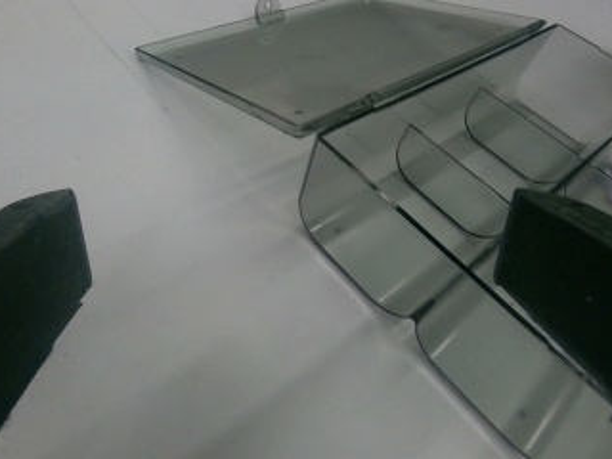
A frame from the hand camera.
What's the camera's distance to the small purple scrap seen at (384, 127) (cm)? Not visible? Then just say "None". None
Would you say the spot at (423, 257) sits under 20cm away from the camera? Yes.
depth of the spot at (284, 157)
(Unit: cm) 19.0cm.
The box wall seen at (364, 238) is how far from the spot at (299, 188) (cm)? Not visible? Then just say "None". 5.0cm.
